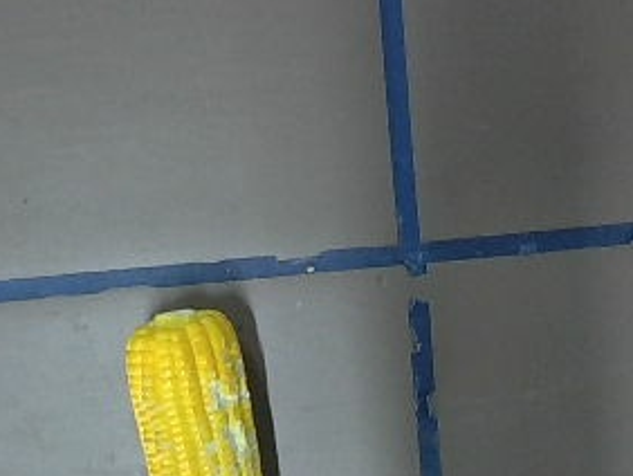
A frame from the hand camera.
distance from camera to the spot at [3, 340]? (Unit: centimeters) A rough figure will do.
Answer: 49
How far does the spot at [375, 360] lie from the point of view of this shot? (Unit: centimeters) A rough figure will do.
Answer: 49
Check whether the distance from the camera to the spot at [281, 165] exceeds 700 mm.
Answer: no
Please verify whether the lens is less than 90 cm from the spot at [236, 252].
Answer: yes
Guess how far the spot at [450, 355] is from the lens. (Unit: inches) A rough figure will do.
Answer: 19
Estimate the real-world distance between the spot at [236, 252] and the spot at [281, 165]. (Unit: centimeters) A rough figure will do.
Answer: 5
